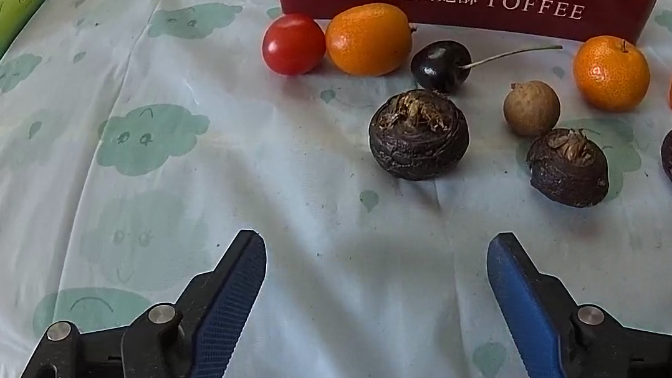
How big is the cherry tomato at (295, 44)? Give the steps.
Real span ≈ 3.0 cm
Opposite edges: (262, 44), (325, 44)
Span in the image = 325 - 262 = 63 px
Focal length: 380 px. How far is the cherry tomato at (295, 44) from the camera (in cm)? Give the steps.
Depth = focal length * real span / span in the image = 380 * 3.0 / 63 = 18.1 cm
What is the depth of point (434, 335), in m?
0.114
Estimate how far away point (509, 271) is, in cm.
9.5
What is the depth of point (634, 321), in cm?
11.1
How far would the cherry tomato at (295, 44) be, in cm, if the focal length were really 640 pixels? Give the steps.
Depth = focal length * real span / span in the image = 640 * 3.0 / 63 = 30.5 cm
